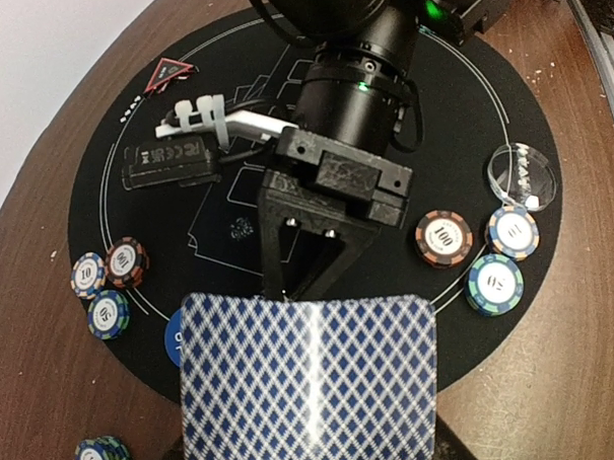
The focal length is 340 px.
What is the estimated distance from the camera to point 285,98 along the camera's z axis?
305 mm

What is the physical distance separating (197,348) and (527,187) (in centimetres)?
25.8

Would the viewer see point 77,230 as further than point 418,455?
Yes

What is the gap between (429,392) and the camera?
64 millimetres

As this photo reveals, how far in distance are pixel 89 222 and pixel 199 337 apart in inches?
11.59

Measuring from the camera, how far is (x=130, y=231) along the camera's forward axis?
0.272 meters

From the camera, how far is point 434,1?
0.151 meters

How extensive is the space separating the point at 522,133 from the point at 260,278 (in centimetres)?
25.2

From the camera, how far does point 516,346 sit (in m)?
0.188

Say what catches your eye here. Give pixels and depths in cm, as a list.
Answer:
- red triangle marker [168,73]: 34.4 cm

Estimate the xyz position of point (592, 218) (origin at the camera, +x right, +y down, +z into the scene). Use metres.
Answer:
(0.233, -0.011, 0.212)

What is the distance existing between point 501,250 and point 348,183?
0.135 meters

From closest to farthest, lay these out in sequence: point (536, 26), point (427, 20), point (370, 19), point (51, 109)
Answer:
1. point (370, 19)
2. point (427, 20)
3. point (536, 26)
4. point (51, 109)

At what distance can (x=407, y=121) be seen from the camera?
273mm

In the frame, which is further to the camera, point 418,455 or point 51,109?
point 51,109

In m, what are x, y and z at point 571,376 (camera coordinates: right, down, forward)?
(0.182, 0.100, 0.171)

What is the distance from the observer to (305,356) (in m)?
0.064

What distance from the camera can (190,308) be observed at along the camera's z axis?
6.4 centimetres
